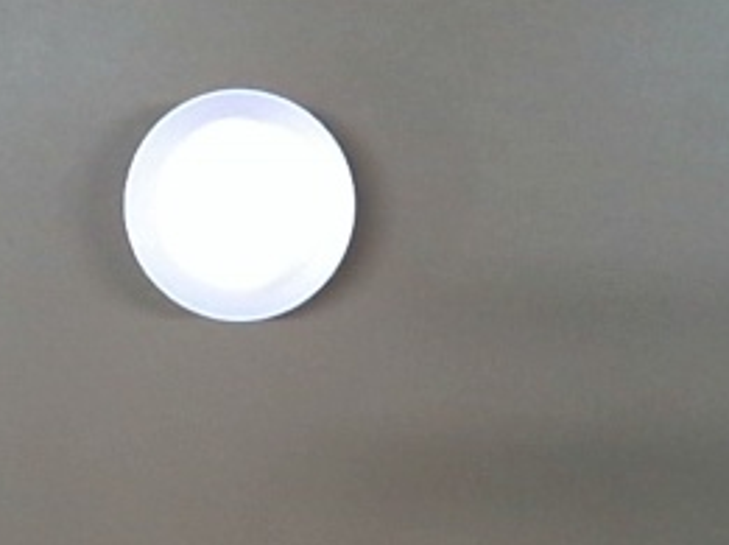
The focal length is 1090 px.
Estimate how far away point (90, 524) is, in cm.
64.3
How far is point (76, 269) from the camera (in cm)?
61.6
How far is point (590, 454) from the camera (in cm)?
62.7
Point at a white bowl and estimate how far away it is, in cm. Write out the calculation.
Position in the image: (238, 202)
Opposite edges: (124, 206), (356, 206)
Size in pixels = 356 - 124 = 232 px
Physical size ≈ 12.5 cm
Depth = focal length · physical size / size in pixels = 1090 · 12.5 / 232 = 58.7 cm
